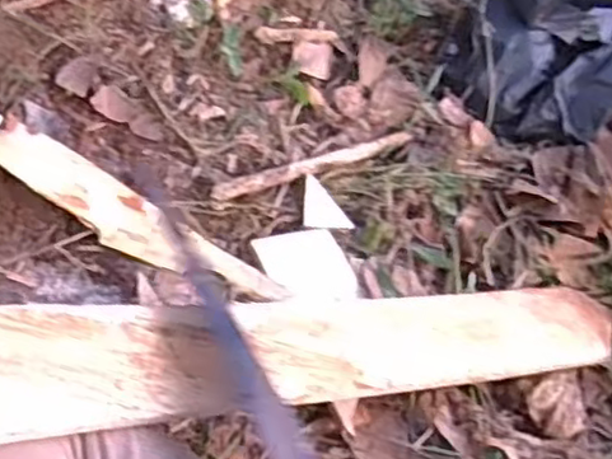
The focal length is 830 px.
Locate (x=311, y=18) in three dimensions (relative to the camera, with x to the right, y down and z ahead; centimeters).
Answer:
(0.6, -25.4, 99.6)

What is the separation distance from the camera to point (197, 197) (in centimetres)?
84.0

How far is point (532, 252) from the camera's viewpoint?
2.989 ft

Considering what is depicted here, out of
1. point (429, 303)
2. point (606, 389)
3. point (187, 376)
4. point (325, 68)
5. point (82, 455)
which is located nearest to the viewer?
point (82, 455)

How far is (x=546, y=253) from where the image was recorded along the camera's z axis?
92.5 centimetres

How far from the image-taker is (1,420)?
1.572 ft

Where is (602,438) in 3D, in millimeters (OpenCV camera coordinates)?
(293, 207, 831)

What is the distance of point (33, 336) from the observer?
0.523 metres

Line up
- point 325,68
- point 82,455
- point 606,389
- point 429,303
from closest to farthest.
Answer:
point 82,455, point 429,303, point 606,389, point 325,68

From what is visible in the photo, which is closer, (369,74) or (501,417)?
(501,417)

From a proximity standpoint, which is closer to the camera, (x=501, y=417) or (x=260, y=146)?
(x=501, y=417)

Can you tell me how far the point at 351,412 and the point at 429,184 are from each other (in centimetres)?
29.0

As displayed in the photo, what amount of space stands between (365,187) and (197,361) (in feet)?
1.269

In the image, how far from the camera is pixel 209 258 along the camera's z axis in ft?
2.568

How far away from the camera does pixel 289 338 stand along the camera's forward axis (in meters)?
0.640

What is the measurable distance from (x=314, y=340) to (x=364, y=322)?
0.071 meters

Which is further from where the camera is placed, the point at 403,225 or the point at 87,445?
the point at 403,225

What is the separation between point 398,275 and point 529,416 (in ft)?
0.610

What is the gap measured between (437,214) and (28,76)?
0.455 metres

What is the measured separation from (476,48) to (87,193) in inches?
19.61

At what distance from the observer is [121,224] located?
77.2cm

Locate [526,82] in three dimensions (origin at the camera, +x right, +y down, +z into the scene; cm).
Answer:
(26.3, -17.7, 100.1)

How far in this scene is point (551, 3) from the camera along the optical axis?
0.986 meters
